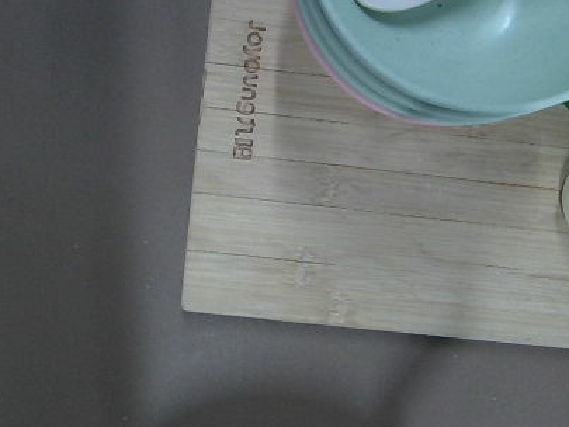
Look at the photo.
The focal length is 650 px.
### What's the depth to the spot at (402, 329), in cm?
35.4 centimetres

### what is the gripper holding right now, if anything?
nothing that can be seen

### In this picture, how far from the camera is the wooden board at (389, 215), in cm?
34.5 centimetres

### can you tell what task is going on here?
not clear, maybe handling dishes

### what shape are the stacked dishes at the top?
round

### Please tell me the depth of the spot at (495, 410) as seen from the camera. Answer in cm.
37.9 centimetres

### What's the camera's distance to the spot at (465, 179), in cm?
34.5 centimetres

